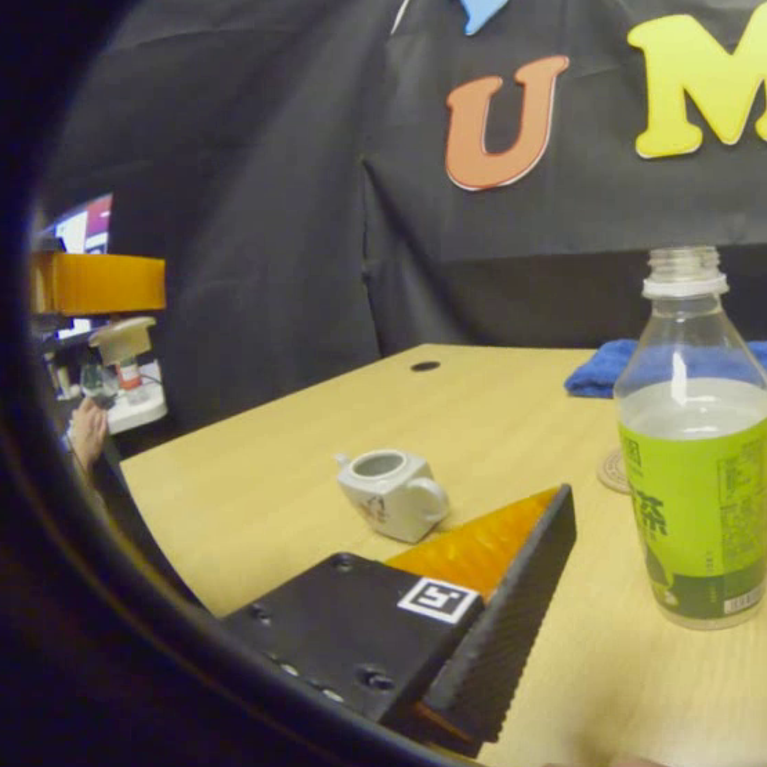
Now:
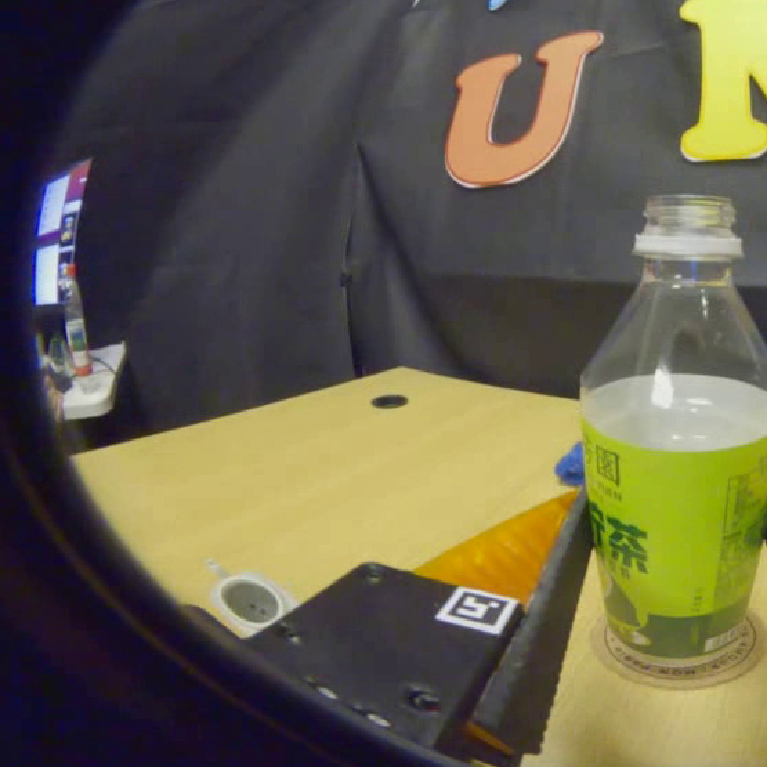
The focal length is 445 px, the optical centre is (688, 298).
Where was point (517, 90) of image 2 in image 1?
[502, 108]
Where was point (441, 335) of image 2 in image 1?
[455, 312]
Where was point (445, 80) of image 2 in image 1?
[436, 100]
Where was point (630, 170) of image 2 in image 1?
[599, 167]
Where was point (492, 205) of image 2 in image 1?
[492, 202]
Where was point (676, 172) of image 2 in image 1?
[634, 166]
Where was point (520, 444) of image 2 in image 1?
[535, 375]
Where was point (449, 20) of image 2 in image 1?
[431, 44]
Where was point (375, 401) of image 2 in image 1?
[411, 368]
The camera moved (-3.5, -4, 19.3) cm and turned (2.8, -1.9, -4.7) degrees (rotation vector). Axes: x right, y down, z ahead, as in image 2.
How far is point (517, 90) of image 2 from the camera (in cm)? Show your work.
Match in image 1: (502, 108)
Lens distortion: too large to triangulate
Depth by eye ~ 68.5 cm
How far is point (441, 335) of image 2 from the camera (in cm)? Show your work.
Match in image 1: (455, 312)
Lens distortion: too large to triangulate
Depth by eye ~ 75.7 cm
